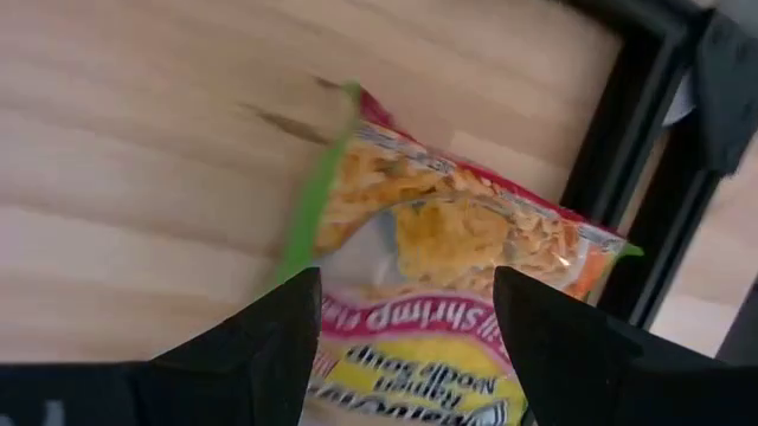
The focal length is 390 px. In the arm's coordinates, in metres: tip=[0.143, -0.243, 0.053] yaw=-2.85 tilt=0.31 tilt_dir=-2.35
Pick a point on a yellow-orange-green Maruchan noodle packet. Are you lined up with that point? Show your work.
Yellow-orange-green Maruchan noodle packet: pixel (456, 241)
Where the gripper would land: (387, 256)
Gap right in the image ≈ 0.024 m
Gap up in the image ≈ 0.003 m
Image right, in the arm's axes = (cos(yaw), sin(yaw)) = (cos(-2.85), sin(-2.85)) = (-0.958, -0.287)
Image up, in the arm's axes = (-sin(yaw), cos(yaw)) = (0.287, -0.958)
Move = gap right · image right + gap up · image up = 0.024 · (-0.958, -0.287) + 0.003 · (0.287, -0.958) = (-0.022, -0.010) m
Target = tip + move = (0.143, -0.243) + (-0.022, -0.010) = (0.121, -0.253) m
Length of the move = √((-0.022)² + (-0.010)²) = 0.024 m
Lined up (within 0.02 m)? 0.024 ≥ 0.02, so no
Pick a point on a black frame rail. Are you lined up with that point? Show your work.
Black frame rail: pixel (616, 154)
Where the gripper would land: (387, 256)
Gap right in the image ≈ 0.134 m
Gap up in the image ≈ 0.031 m
Image right, in the arm's axes = (cos(yaw), sin(yaw)) = (cos(-2.85), sin(-2.85)) = (-0.958, -0.287)
Image up, in the arm's axes = (-sin(yaw), cos(yaw)) = (0.287, -0.958)
Move = gap right · image right + gap up · image up = 0.134 · (-0.958, -0.287) + 0.031 · (0.287, -0.958) = (-0.119, -0.068) m
Target = tip + move = (0.143, -0.243) + (-0.119, -0.068) = (0.024, -0.311) m
Length of the move = √((-0.119)² + (-0.068)²) = 0.137 m
Lined up (within 0.02 m)? 0.137 ≥ 0.02, so no
